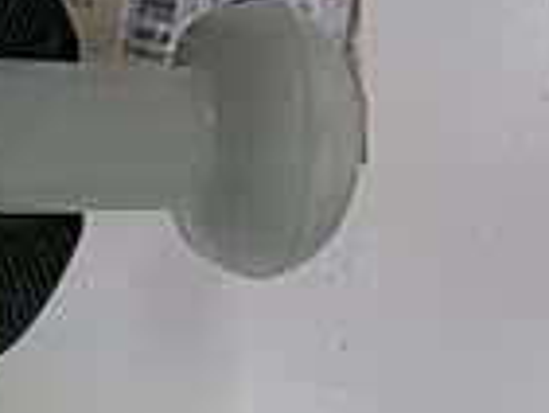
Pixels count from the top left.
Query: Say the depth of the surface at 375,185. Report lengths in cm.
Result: Around 39.9 cm.
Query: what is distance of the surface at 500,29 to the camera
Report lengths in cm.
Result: Around 48.4 cm.
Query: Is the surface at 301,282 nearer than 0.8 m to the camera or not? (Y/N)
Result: Y.
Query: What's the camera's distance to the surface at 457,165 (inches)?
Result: Around 17.5 in.
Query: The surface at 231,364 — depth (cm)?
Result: Around 33.8 cm.
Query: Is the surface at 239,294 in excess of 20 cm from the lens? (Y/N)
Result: Y.
